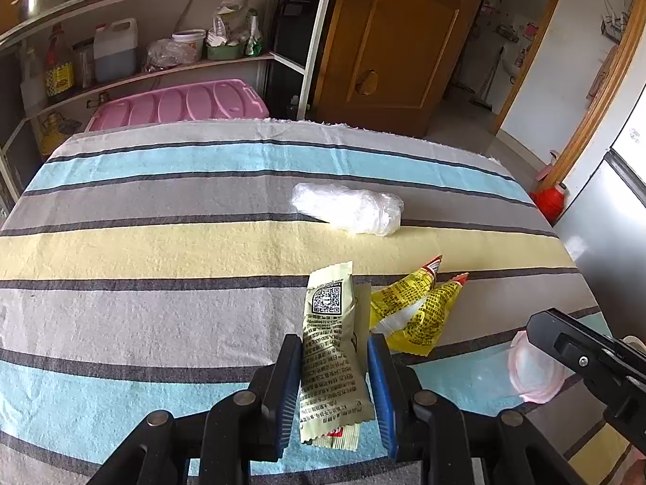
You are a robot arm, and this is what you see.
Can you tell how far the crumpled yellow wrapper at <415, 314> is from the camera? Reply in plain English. That's 0.147 meters.
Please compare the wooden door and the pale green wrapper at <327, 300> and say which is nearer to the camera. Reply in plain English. It's the pale green wrapper.
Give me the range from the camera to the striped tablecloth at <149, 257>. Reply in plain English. Maybe 0.150 meters.
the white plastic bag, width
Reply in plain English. Roughly 0.028 meters.
